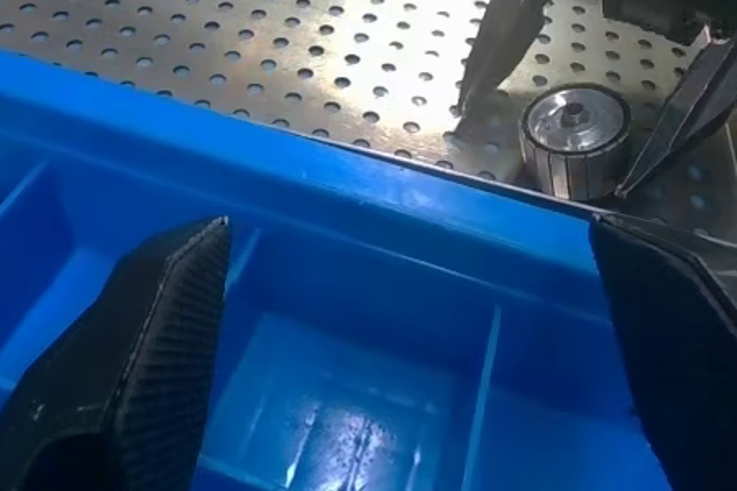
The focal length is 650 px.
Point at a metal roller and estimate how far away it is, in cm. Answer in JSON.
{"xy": [575, 125], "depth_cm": 21.9}
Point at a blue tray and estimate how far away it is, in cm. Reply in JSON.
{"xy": [422, 404], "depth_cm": 16.0}
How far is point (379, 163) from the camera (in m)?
0.14
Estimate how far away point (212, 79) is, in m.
0.26
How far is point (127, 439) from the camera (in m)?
0.06
